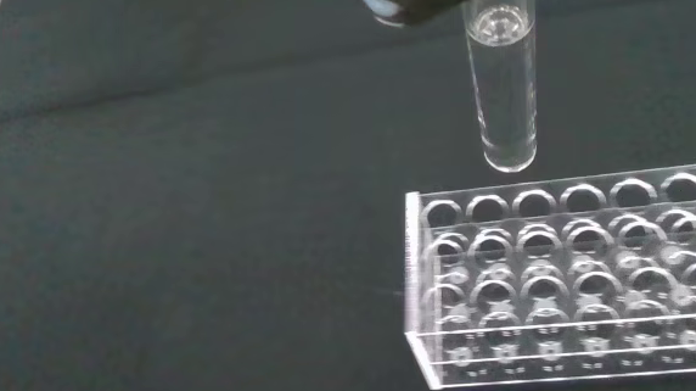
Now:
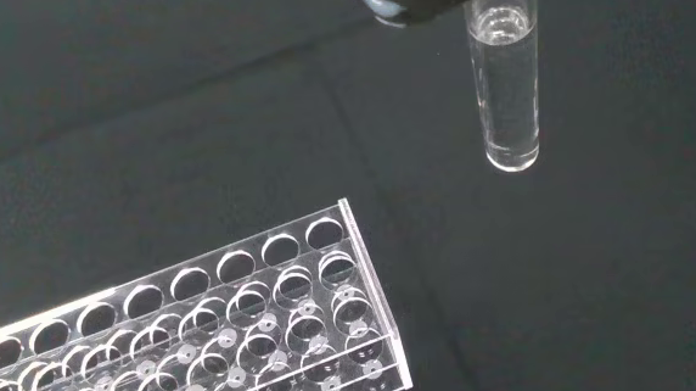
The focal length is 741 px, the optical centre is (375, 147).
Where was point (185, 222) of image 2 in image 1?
[672, 145]
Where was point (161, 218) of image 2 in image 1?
[644, 136]
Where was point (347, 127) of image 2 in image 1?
out of view
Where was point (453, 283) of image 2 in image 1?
out of view
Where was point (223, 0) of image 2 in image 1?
out of view
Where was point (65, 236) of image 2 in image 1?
[544, 133]
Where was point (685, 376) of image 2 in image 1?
out of view
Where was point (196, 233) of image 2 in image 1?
[684, 158]
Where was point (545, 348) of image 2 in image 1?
out of view
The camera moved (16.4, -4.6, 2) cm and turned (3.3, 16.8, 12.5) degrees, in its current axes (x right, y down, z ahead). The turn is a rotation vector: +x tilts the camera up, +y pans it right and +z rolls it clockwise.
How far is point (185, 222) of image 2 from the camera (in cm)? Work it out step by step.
Match in image 1: (672, 145)
Lens distortion: small
With the camera's turn undone = (672, 145) rotated by (-3.3, -16.8, -12.5) degrees = (439, 149)
Shift in x = 439 - 185 = 254 px
Pixels from centre = 439 - 375 = 64 px
Depth = (focal length · move right - pixels from centre · move ahead) / shift = (741 · 16.4 - 64 · 2) / 254 = (12152.4 - 128) / 254 = 12024.4 / 254 = 47.3 cm
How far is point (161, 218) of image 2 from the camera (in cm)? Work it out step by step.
Match in image 1: (644, 136)
Lens distortion: small
With the camera's turn undone = (644, 136) rotated by (-3.3, -16.8, -12.5) degrees = (414, 146)
Shift in x = 414 - 161 = 253 px
Pixels from centre = 414 - 375 = 39 px
Depth = (focal length · move right - pixels from centre · move ahead) / shift = (741 · 16.4 - 39 · 2) / 253 = (12152.4 - 78) / 253 = 12074.4 / 253 = 47.7 cm
